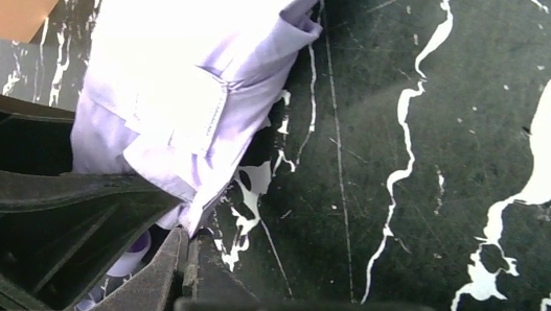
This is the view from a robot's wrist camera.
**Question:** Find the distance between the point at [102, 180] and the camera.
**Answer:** 17.0 cm

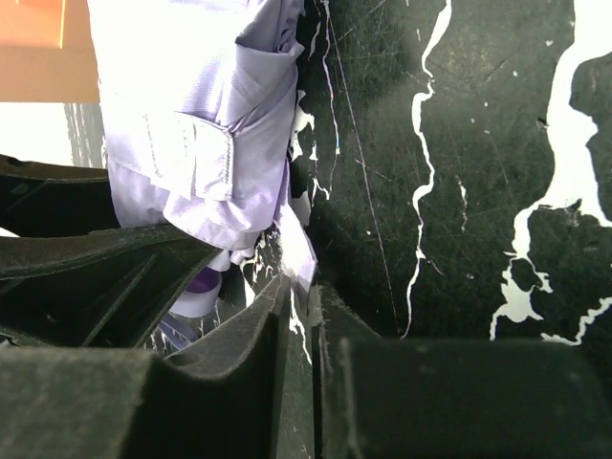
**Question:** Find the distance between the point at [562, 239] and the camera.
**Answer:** 8.3 cm

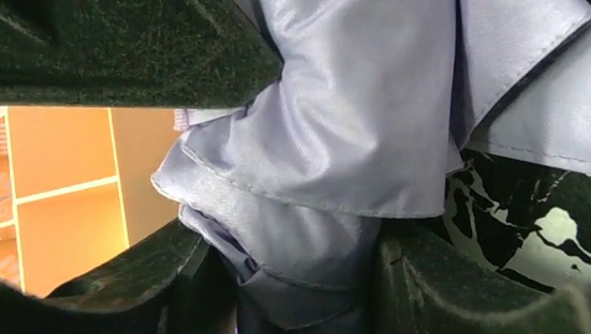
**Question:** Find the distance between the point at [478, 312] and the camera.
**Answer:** 4.7 cm

